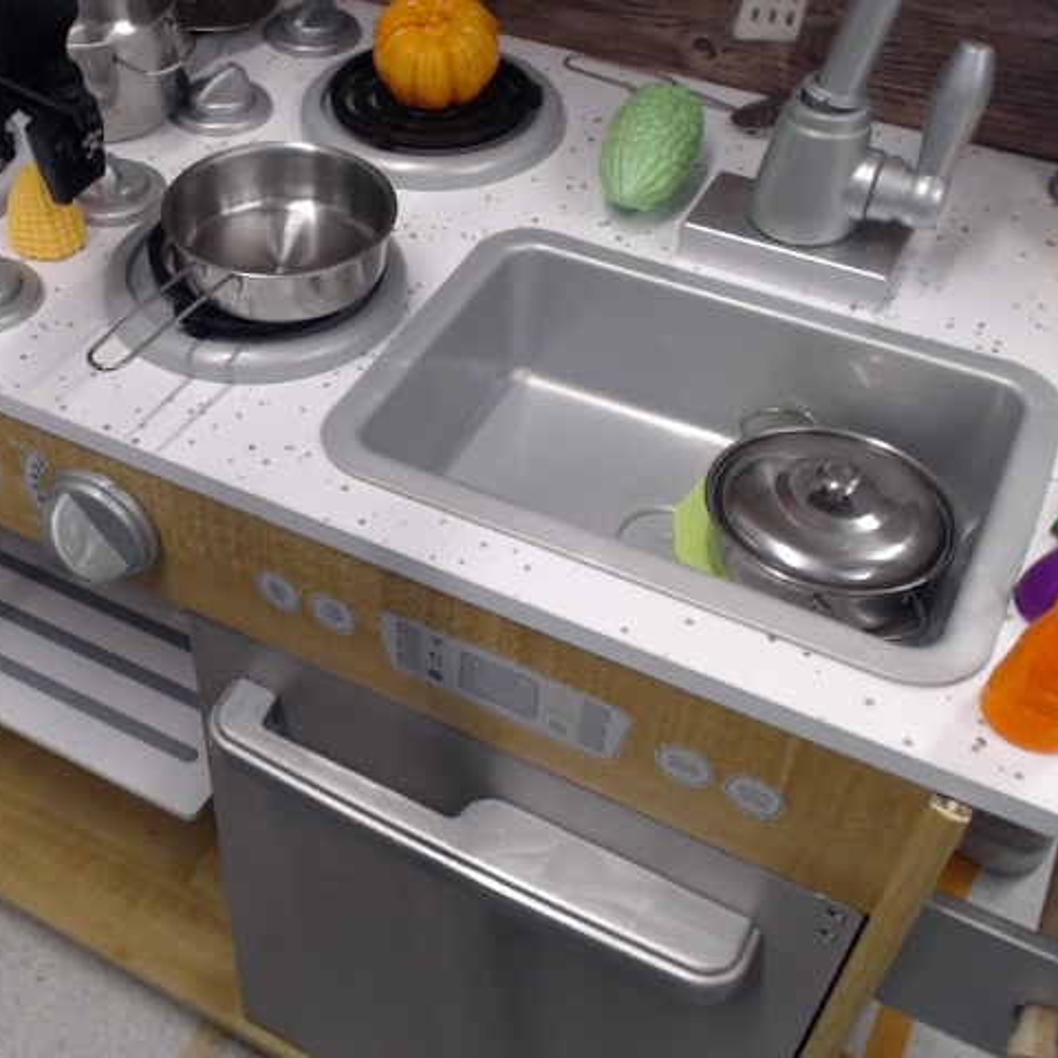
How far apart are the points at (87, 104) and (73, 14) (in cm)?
4.6
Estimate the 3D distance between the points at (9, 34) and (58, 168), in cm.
5.5
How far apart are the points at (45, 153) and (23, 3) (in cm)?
5.7
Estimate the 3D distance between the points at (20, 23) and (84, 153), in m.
0.053
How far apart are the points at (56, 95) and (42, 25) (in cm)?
3.2
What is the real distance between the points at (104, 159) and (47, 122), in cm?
4.1
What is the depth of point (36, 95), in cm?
52.2
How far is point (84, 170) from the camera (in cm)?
57.6
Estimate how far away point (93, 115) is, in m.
0.544
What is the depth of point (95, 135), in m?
0.538
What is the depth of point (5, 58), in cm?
52.4
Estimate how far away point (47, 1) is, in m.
0.523
